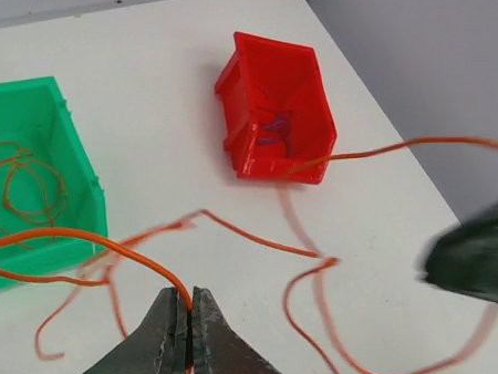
Query: I'm curious how wide the red bin is. Report lengths in cm.
Result: 13.6 cm
Query: Estimate the distance from the camera to the red bin. Report lengths in cm.
Result: 67.6 cm
